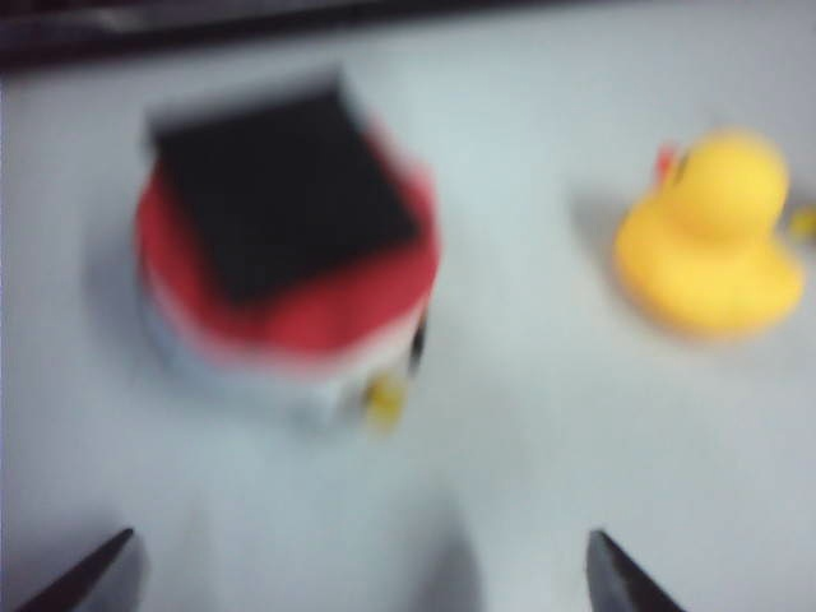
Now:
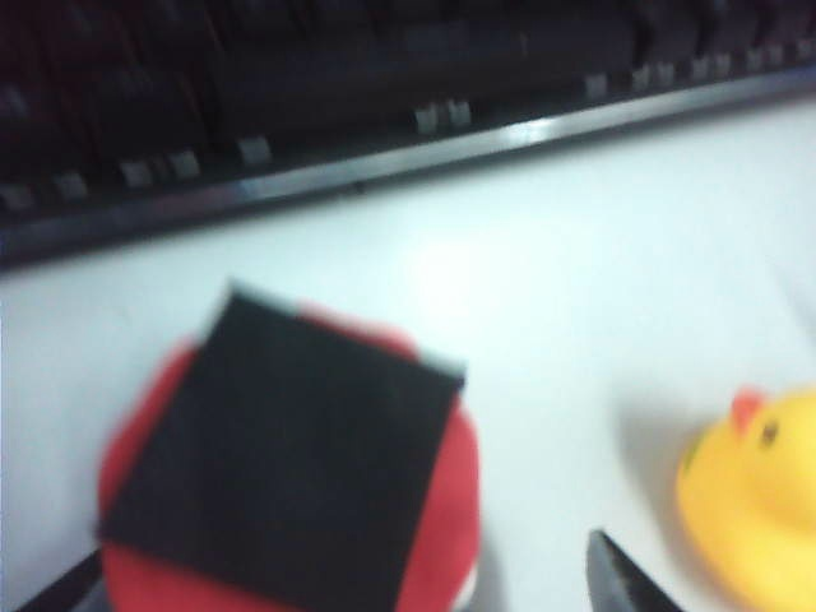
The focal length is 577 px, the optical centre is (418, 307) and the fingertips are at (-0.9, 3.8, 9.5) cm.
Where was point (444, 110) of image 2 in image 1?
out of view
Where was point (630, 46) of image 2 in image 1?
out of view
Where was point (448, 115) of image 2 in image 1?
out of view
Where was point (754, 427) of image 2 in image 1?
[671, 170]
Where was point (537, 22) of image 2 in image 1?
out of view
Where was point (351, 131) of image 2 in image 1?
out of view
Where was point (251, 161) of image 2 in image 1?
out of view
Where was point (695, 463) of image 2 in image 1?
[630, 218]
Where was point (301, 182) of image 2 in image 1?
out of view
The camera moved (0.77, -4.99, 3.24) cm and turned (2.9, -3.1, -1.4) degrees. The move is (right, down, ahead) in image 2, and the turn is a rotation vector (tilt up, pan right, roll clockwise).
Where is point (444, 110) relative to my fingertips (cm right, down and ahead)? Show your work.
Same point in image 1: out of view, so can't triangulate
Depth by eye ≈ 14.5 cm
Right of the camera = (x - centre x) · depth / focal length = (444 - 418) · 14.5 / 577 = 0.7 cm
Down from the camera = (y - centre y) · depth / focal length = (110 - 307) · 14.5 / 577 = -5.0 cm
Offset = (right, down, depth) - fingertips = (0.7, -5.0, 14.5) - (-0.9, 3.8, 9.5) = (1.6, -8.8, 5.0) cm
Would closing now pinch that exact spot? no
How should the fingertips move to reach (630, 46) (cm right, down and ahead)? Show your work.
Same point in image 1: out of view, so can't triangulate
Depth by eye ≈ 15.7 cm
Right of the camera = (x - centre x) · depth / focal length = (630 - 418) · 15.7 / 577 = 5.8 cm
Down from the camera = (y - centre y) · depth / focal length = (46 - 307) · 15.7 / 577 = -7.1 cm
Offset = (right, down, depth) - fingertips = (5.8, -7.1, 15.7) - (-0.9, 3.8, 9.5) = (6.7, -10.9, 6.2) cm
Would closing now pinch that exact spot? no
